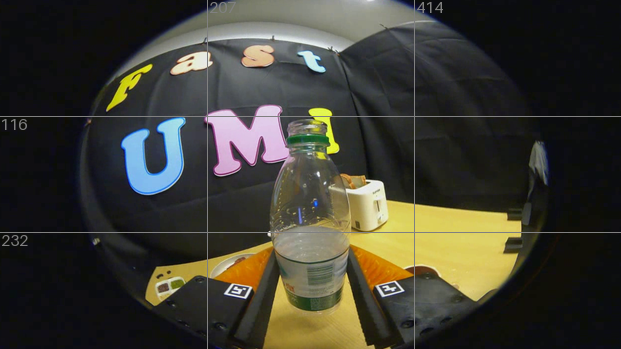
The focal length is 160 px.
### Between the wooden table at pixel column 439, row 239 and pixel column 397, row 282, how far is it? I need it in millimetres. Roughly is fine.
432

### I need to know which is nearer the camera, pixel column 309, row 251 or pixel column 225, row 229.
pixel column 309, row 251

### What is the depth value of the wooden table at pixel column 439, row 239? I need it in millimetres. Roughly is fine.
316

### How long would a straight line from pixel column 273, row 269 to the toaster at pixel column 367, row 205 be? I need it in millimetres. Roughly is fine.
419

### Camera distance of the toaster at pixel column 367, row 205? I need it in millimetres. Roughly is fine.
467

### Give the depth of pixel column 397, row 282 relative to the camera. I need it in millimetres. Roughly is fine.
61

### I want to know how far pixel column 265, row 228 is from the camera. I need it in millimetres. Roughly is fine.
606

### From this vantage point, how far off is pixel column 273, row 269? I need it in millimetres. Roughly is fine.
102

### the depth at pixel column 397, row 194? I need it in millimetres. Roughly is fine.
1014

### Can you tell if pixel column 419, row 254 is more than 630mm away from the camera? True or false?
false

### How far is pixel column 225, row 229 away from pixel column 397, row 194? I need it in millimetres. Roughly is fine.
1063

